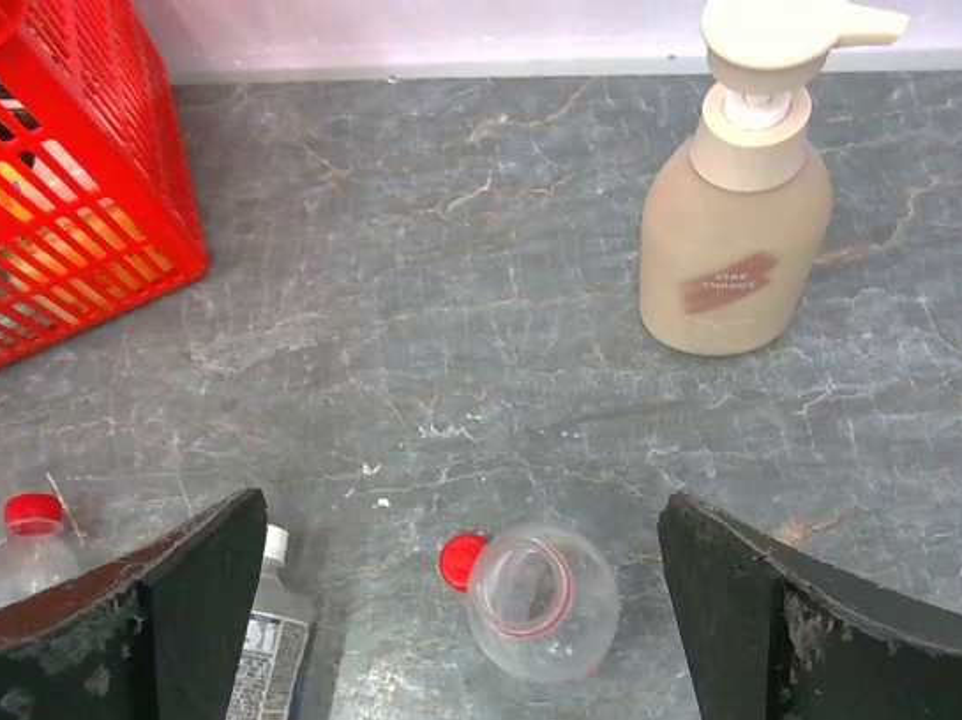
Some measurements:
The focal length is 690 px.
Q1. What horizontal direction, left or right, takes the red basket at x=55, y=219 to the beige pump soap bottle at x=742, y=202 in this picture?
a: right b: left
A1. a

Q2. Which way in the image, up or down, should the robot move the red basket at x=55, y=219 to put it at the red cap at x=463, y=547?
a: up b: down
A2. b

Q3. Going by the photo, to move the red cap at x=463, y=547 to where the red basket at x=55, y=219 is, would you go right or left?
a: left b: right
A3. a

